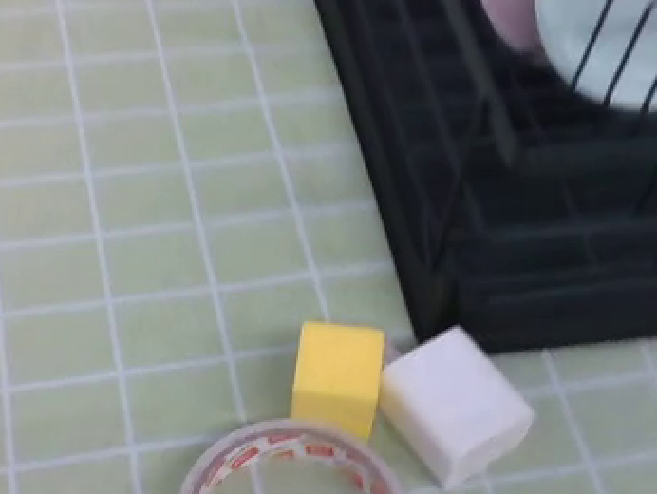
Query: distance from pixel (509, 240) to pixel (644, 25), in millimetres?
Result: About 196 mm.
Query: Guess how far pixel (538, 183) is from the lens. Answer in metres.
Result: About 0.603 m.
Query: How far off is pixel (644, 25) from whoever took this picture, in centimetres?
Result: Depth: 61.7 cm.
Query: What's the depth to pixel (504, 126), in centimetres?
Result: Pixel (504, 126) sits about 44.4 cm away.
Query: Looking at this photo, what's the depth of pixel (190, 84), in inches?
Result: About 25.2 in.
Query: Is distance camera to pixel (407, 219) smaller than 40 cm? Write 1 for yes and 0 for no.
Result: 0
